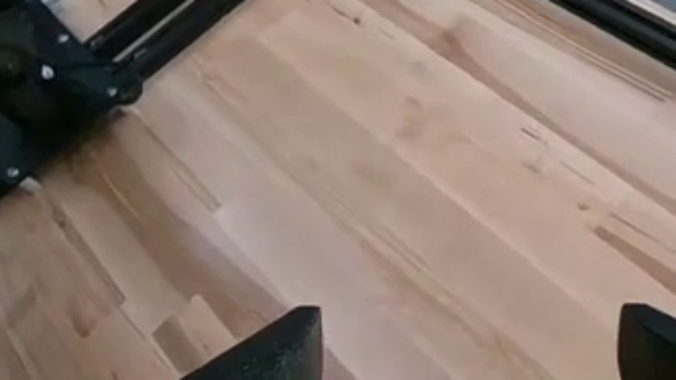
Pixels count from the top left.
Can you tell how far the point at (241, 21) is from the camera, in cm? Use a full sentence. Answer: From where the picture was taken, the point at (241, 21) is about 64.7 cm away.
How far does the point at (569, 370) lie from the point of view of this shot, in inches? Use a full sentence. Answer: Measured from the camera, the point at (569, 370) is 15.2 in away.
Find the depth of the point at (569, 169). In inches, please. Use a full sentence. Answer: The point at (569, 169) has a depth from the camera of 18.0 in.
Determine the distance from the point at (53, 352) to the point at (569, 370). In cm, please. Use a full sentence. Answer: A straight line from the point at (53, 352) to the point at (569, 370) would be 38.0 cm long.
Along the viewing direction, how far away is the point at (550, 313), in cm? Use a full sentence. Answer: The range from the camera to the point at (550, 313) is 40.9 cm.
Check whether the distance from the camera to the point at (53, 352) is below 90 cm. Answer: Yes
